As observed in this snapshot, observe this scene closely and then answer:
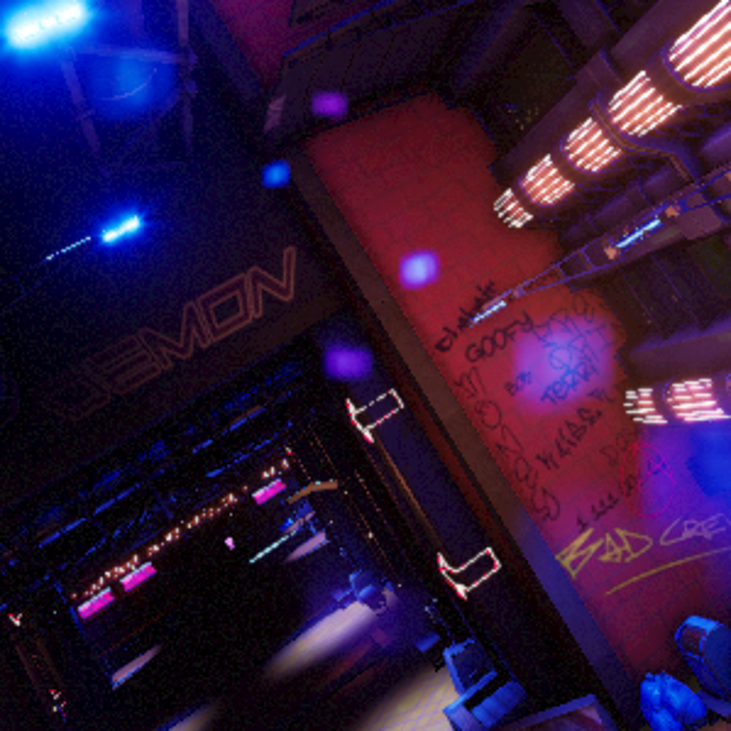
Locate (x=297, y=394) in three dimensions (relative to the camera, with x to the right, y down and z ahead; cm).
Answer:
(-191, 63, 2195)

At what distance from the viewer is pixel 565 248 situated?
16.5 meters

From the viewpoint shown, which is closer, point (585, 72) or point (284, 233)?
point (585, 72)

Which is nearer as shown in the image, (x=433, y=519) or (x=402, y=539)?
(x=433, y=519)

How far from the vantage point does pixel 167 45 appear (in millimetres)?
12974

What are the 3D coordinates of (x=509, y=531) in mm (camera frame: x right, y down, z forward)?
(2647, 2907, 15518)

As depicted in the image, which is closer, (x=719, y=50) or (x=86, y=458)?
(x=719, y=50)

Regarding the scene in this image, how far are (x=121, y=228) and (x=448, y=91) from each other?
7514mm

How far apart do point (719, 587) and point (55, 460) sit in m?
13.1

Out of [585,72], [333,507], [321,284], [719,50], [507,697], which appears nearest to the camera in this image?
[719,50]

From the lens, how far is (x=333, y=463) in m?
26.1

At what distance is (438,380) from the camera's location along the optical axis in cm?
1556

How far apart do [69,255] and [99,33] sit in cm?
680

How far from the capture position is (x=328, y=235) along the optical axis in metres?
15.4

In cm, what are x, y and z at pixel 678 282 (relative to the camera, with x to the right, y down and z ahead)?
(577, -164, 1465)

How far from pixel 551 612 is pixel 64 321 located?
36.7 feet

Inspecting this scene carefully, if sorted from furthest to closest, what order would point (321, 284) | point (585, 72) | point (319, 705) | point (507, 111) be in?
1. point (319, 705)
2. point (321, 284)
3. point (507, 111)
4. point (585, 72)

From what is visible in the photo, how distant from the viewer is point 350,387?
57.5 ft

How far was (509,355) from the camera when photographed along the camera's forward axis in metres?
16.1

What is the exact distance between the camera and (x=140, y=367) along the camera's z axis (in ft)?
54.0

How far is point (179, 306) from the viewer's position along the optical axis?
16.8m

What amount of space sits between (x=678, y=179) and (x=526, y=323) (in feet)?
16.2

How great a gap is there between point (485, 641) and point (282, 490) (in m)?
47.8
